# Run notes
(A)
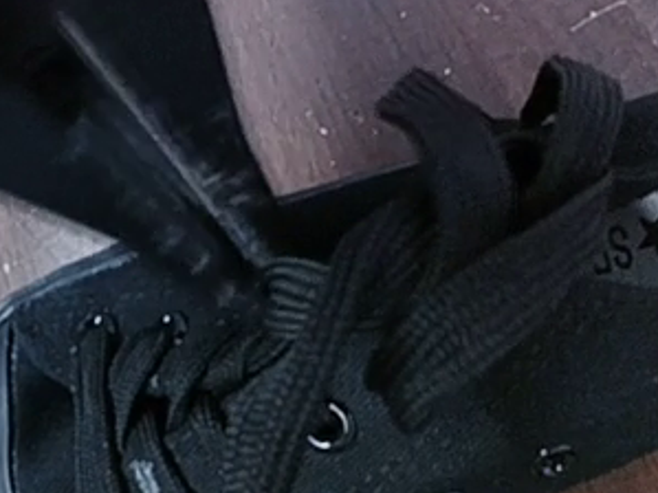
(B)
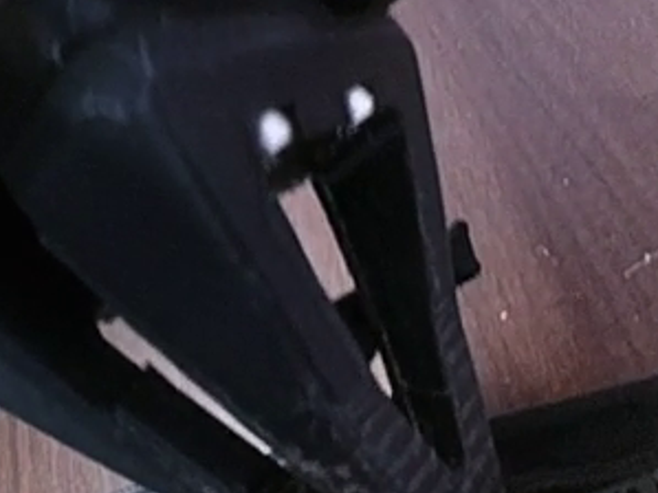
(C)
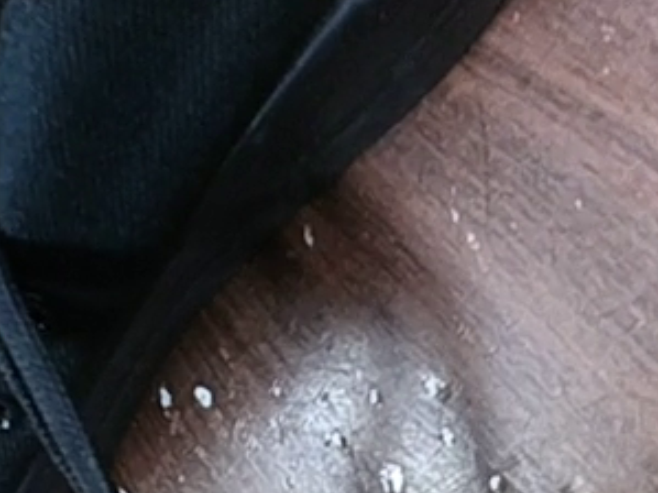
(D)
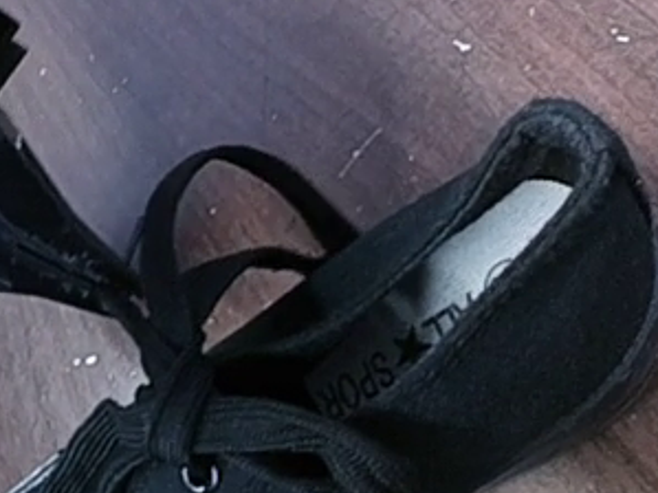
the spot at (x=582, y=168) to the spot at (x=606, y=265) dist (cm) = 2.1
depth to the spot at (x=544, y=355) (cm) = 13.1
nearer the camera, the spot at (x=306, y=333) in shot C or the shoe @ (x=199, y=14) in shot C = shoe @ (x=199, y=14) in shot C
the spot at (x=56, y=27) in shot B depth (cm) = 6.4
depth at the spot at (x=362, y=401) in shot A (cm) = 12.2
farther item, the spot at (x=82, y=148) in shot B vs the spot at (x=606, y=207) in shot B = spot at (x=606, y=207) in shot B
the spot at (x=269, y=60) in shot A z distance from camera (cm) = 20.8
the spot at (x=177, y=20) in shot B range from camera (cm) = 7.1
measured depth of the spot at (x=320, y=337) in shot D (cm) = 15.4
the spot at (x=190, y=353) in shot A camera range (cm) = 13.8
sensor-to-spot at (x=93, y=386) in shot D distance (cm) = 24.6
